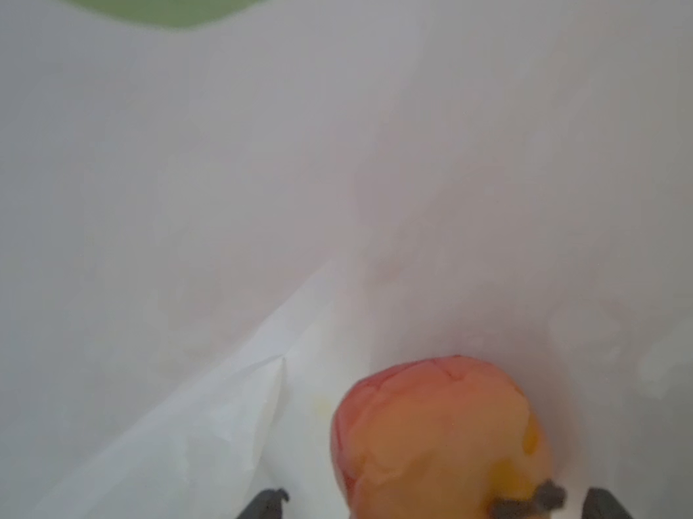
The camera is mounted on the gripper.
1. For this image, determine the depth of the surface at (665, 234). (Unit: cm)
about 8.0 centimetres
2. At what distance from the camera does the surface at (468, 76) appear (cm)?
about 11.1 centimetres
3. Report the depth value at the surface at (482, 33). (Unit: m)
about 0.107 metres
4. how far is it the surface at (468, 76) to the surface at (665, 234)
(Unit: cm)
about 5.9 centimetres
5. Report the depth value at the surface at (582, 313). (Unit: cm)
about 9.3 centimetres
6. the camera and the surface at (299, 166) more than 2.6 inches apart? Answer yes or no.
yes
